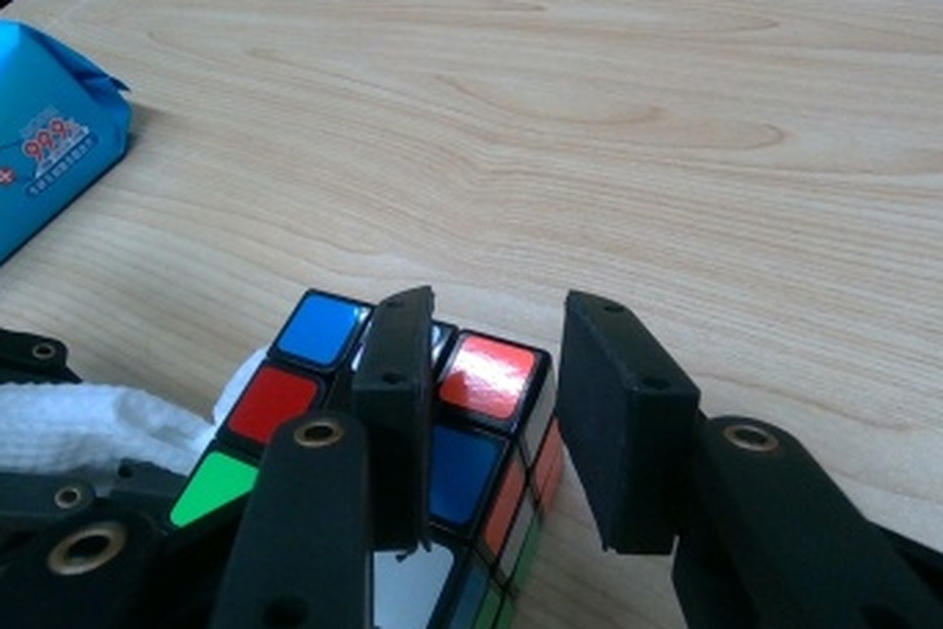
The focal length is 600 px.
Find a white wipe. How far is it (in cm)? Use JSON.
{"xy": [37, 429], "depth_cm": 12.2}
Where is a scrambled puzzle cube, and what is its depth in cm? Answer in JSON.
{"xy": [449, 583], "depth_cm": 8.1}
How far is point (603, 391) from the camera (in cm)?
8.1
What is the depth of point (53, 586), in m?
0.051
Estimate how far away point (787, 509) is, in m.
0.058
